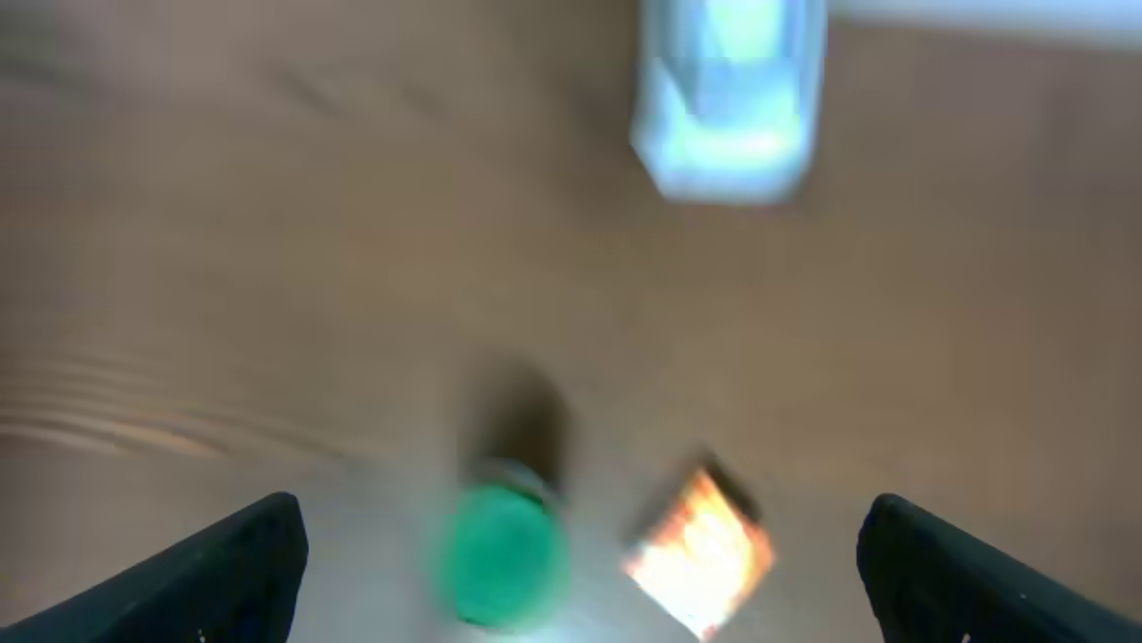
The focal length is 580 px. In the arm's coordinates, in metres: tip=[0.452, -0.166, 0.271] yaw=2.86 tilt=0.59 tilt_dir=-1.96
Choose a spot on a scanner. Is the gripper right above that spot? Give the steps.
Scanner: at (730, 97)
Where the gripper would land: (540, 432)
Gap right in the image ≈ 0.104 m
Gap up in the image ≈ 0.195 m
Image right, in the arm's axes = (cos(yaw), sin(yaw)) = (cos(2.86), sin(2.86)) = (-0.961, 0.278)
Image up, in the arm's axes = (-sin(yaw), cos(yaw)) = (-0.278, -0.961)
Move = gap right · image right + gap up · image up = 0.104 · (-0.961, 0.278) + 0.195 · (-0.278, -0.961) = (-0.154, -0.158) m
Target = tip + move = (0.452, -0.166) + (-0.154, -0.158) = (0.298, -0.324) m
Length of the move = √((-0.154)² + (-0.158)²) = 0.221 m
Lined up (within 0.02 m)? 0.221 ≥ 0.02, so no
